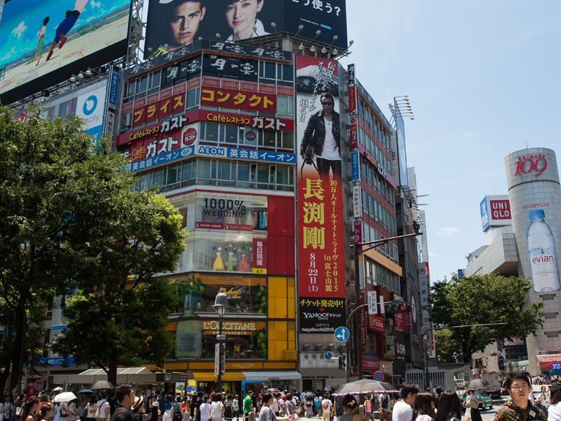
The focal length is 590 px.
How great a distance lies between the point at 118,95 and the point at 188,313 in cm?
2026

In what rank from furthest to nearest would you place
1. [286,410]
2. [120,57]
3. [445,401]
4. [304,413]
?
1. [120,57]
2. [304,413]
3. [286,410]
4. [445,401]

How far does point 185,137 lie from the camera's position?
4297 centimetres

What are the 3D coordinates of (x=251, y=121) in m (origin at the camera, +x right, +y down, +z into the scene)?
(-2.14, -6.59, 43.24)

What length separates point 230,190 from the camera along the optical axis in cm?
4169

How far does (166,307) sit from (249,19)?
28404 mm

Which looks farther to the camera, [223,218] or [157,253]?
[223,218]

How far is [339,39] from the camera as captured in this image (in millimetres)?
50662

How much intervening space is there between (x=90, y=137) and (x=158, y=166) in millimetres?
15925

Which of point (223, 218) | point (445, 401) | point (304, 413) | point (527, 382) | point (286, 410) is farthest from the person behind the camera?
point (223, 218)

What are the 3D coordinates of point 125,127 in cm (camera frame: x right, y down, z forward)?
(-1239, -670, 4781)

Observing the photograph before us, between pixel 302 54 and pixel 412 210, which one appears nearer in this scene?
pixel 302 54

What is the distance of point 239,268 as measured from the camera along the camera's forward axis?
40396mm

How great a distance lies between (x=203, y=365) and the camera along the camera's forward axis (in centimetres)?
3839

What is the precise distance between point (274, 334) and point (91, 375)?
12729mm

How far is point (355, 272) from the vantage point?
4055 cm

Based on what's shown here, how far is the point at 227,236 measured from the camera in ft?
134

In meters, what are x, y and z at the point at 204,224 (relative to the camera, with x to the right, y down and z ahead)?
(-5.16, 0.95, 40.61)

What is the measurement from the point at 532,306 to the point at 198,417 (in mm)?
45000

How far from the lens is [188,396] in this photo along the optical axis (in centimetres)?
3121

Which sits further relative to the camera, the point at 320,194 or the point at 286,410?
the point at 320,194

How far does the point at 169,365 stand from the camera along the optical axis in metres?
38.7

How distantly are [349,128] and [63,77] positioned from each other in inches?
1083
